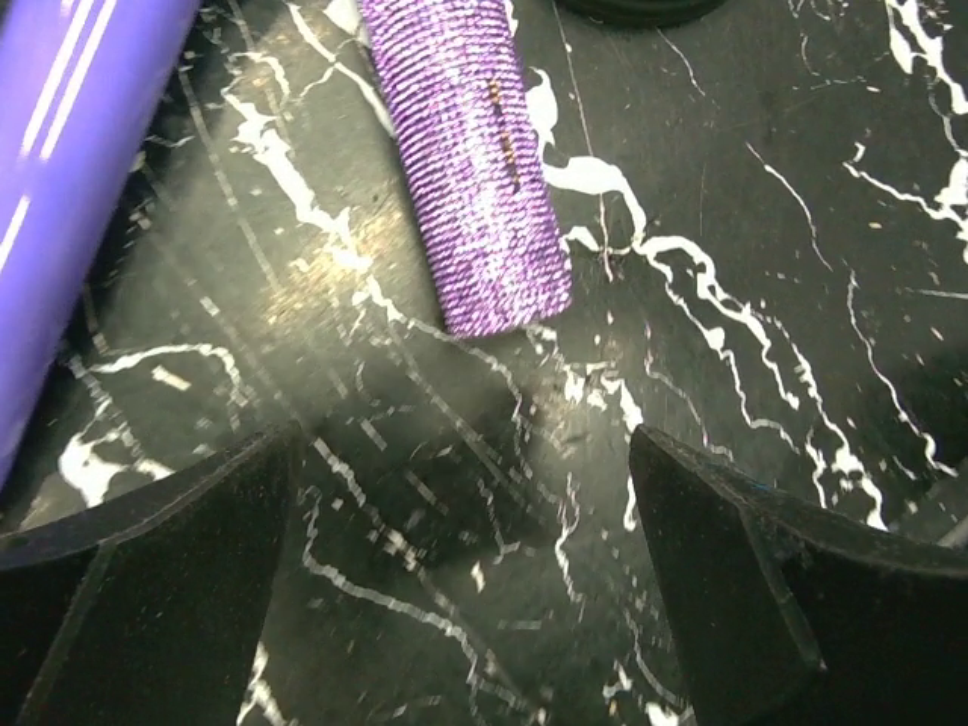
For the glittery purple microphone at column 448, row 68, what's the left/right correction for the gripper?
left by 0.005 m
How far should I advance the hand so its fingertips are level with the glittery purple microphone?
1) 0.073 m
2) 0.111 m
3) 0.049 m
1)
